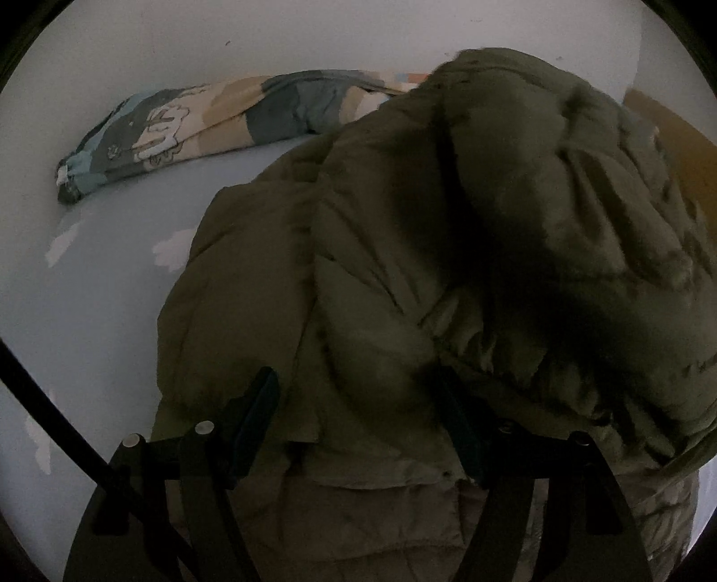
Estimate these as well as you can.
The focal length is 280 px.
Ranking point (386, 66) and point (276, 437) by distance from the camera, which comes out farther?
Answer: Point (386, 66).
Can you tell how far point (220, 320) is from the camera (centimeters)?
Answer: 13.3 cm.
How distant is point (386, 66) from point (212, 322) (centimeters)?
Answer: 94.2 cm.
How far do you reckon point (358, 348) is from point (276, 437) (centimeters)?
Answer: 5.8 cm.
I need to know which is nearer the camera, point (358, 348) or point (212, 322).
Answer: Point (358, 348).
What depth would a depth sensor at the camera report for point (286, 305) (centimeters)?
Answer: 13.3 cm.
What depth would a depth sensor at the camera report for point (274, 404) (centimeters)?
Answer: 10.2 cm.
